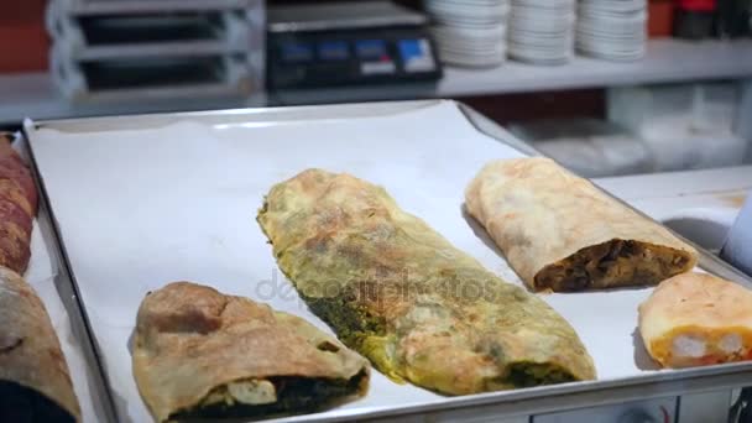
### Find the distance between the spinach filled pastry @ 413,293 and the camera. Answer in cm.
~123cm.

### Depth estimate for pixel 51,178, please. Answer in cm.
~151cm.

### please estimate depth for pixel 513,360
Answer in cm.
~111cm.

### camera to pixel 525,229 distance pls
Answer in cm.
~137cm.

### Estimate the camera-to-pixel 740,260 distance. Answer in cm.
~130cm.

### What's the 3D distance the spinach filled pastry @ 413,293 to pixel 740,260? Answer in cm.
~28cm.

